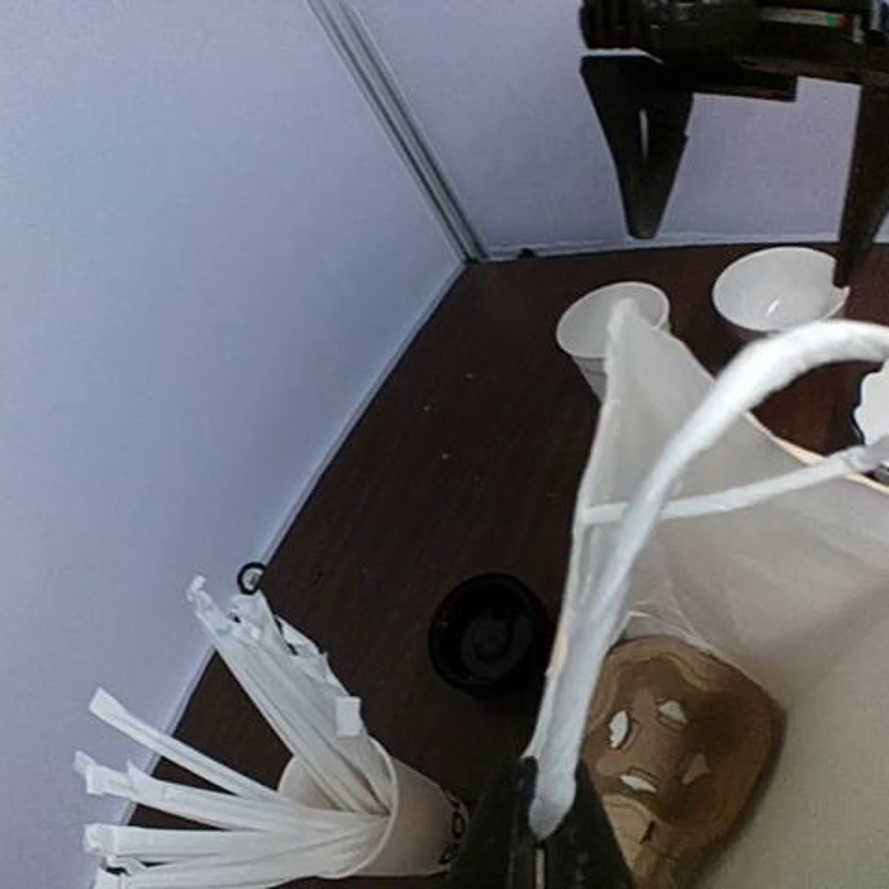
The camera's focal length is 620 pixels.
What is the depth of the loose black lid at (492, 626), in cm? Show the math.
Actual size ≈ 8.9 cm
Edge pixels: (470, 693), (509, 575)
Size in pixels = √((509 − 470)² + (693 − 575)²) = 124 px
Distance from the camera = focal length × actual size ÷ size in pixels = 620 × 8.9 ÷ 124 = 44.5 cm
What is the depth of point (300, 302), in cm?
67.1
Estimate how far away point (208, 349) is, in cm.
57.9
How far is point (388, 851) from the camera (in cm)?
27.7
